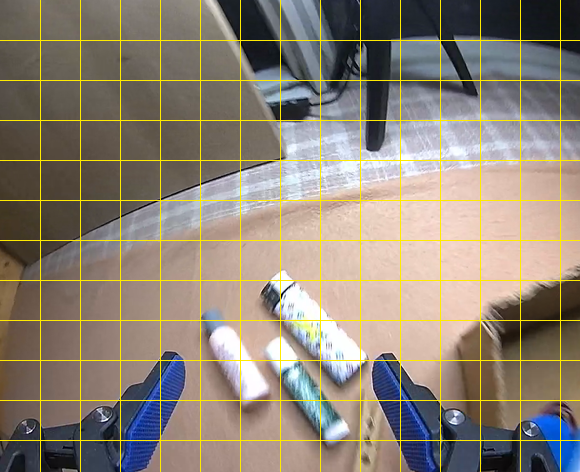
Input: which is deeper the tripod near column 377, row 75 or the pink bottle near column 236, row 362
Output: the tripod
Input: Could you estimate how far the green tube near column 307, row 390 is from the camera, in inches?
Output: 5.7in
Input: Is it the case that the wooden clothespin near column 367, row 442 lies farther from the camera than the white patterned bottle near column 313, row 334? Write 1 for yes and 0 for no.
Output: 0
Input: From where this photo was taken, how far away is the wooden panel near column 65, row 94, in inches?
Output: 7.3in
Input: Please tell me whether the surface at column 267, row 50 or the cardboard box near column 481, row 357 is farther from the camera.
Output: the surface at column 267, row 50
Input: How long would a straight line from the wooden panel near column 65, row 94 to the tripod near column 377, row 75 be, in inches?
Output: 10.6in
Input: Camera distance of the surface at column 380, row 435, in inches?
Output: 4.9in
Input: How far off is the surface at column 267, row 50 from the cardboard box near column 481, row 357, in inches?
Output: 13.8in
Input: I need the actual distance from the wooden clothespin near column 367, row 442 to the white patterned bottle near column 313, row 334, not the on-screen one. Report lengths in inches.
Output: 2.8in
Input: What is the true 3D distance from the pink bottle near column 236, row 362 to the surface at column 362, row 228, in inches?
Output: 4.8in
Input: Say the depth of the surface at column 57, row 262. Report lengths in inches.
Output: 13.5in
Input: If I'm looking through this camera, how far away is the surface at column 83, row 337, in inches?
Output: 9.6in
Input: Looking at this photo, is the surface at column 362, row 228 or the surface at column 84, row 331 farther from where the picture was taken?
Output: the surface at column 84, row 331
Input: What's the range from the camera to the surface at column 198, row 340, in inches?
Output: 7.7in
